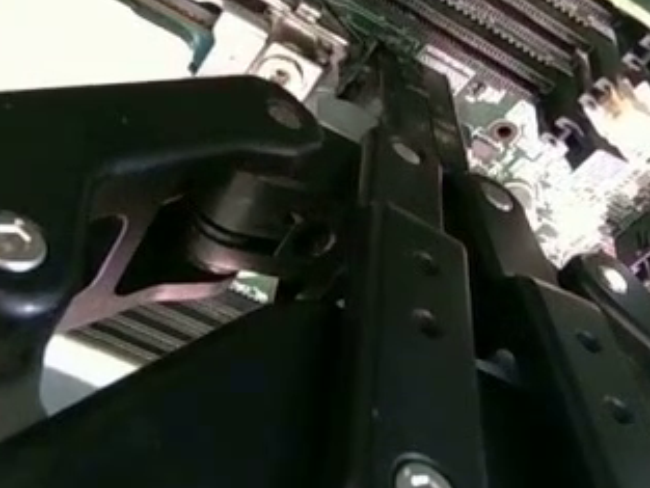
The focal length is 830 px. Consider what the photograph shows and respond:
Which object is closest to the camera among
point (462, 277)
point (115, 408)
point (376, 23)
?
point (115, 408)

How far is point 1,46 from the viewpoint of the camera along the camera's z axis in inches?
5.87

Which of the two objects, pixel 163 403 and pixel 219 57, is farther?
pixel 219 57

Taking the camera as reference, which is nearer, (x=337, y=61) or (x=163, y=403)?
(x=163, y=403)

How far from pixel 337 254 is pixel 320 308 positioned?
0.55 inches

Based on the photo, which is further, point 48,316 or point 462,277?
point 462,277

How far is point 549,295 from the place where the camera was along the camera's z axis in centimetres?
9.9

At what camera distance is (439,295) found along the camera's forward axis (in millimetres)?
91

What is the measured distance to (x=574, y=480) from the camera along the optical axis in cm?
8.0

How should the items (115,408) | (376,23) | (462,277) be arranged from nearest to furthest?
(115,408) < (462,277) < (376,23)

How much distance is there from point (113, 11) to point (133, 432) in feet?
0.307

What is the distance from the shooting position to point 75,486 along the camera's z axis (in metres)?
0.064

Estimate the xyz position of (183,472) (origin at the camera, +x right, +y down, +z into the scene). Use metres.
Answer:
(-0.011, 0.018, 0.069)

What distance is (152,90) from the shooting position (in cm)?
10.4

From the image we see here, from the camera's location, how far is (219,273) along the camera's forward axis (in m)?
0.116

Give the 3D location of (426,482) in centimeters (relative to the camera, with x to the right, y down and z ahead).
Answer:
(0.8, 1.9, 6.9)

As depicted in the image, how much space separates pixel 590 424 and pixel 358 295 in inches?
1.02

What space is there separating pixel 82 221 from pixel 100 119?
0.017m

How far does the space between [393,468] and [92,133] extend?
0.164ft

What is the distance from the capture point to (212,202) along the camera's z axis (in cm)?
10.9

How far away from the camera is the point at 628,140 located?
0.138 metres

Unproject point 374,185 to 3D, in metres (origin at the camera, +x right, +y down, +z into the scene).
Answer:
(0.007, -0.008, 0.108)

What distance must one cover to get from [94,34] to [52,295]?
8.4 cm
